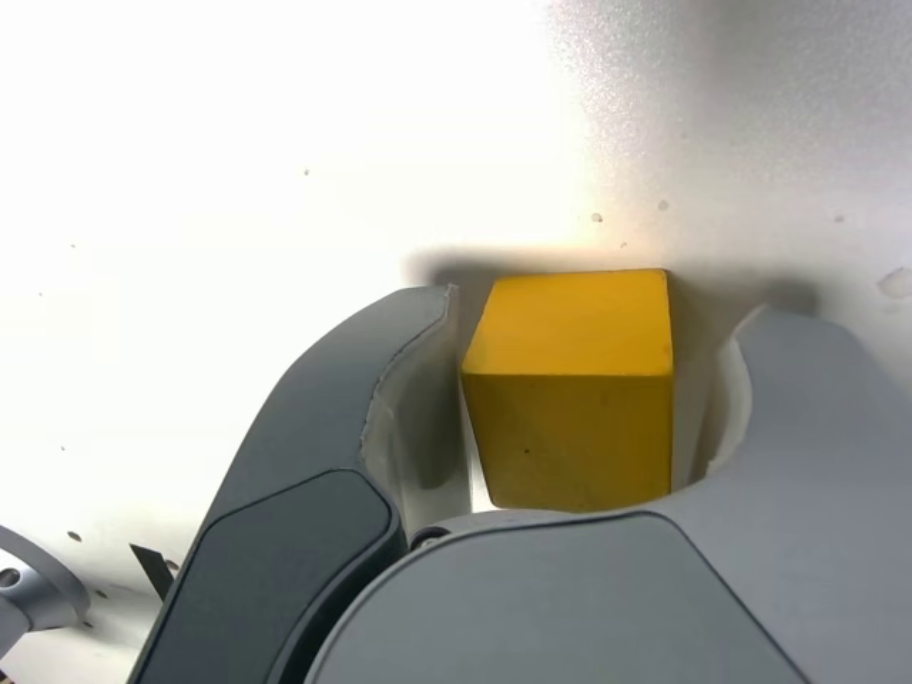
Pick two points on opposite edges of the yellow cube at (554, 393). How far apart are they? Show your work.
Actual span ≈ 3.9 cm
Edges: (465, 397), (673, 388)
Span in the image = √((673 - 465)² + (397 - 388)²) = 208 px
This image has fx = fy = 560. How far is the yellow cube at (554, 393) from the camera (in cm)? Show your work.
Depth = focal length · actual span / span in the image = 560 · 3.9 / 208 = 10.5 cm
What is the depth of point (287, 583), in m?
0.063
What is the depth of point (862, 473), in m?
0.062
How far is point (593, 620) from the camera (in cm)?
5.1
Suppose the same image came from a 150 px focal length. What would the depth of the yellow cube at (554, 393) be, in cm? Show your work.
Depth = focal length · actual span / span in the image = 150 · 3.9 / 208 = 2.8 cm
